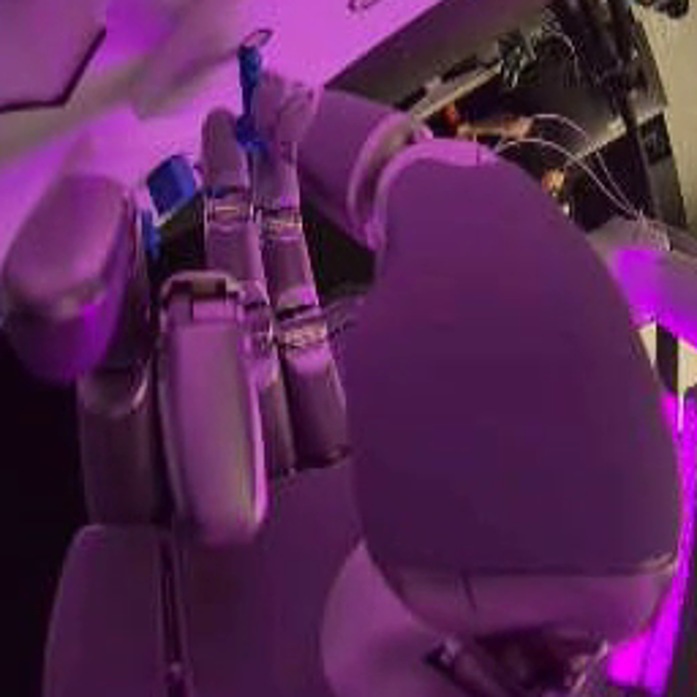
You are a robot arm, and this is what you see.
The estimated depth of the spot at (102, 148) from the camera is 0.11 m.
A string stretched from the spot at (211, 12) to the spot at (205, 58) would measure 0.02 m.
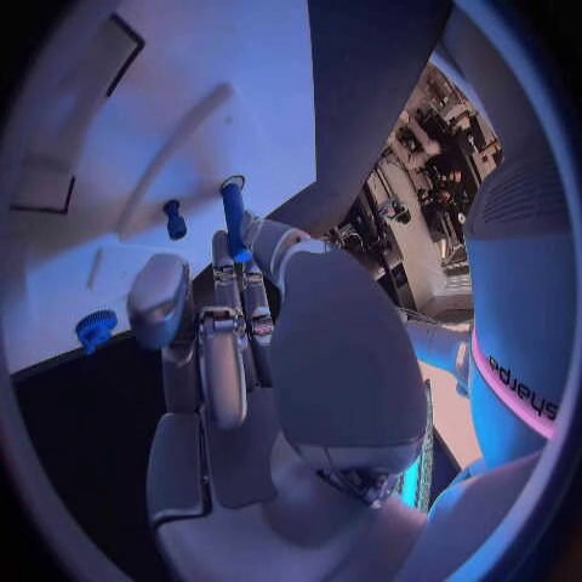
The estimated depth of the spot at (264, 138) from the camera is 0.10 m.
A string stretched from the spot at (244, 169) to the spot at (206, 291) would measure 0.28 m.
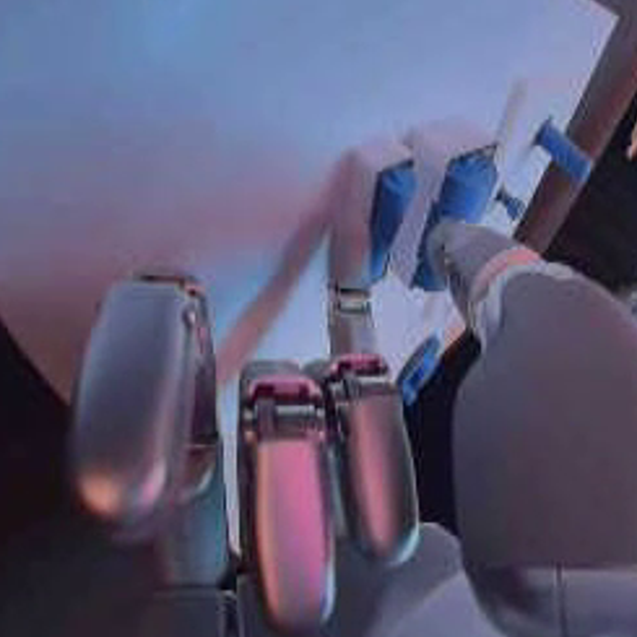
The estimated depth of the spot at (380, 14) from the camera is 0.09 m.
A string stretched from the spot at (250, 276) to the spot at (380, 14) would measure 0.08 m.
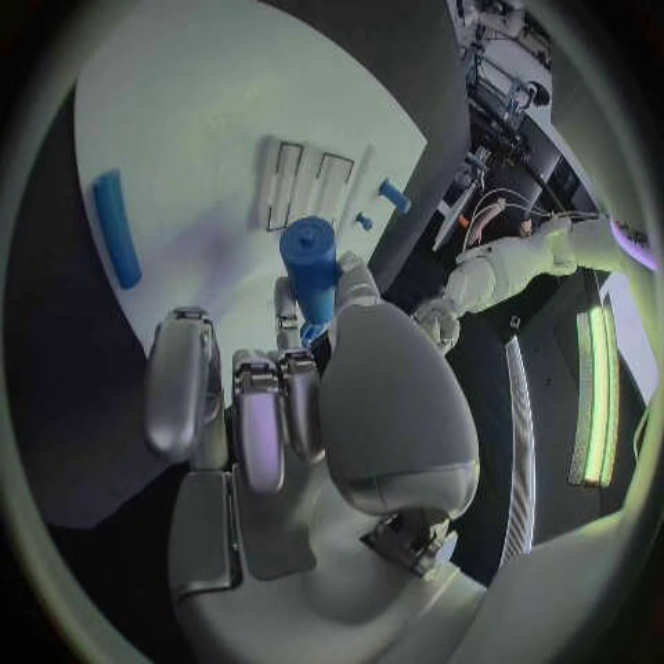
The estimated depth of the spot at (354, 201) from the camera is 0.19 m.
A string stretched from the spot at (354, 201) to the spot at (260, 259) would measure 0.12 m.
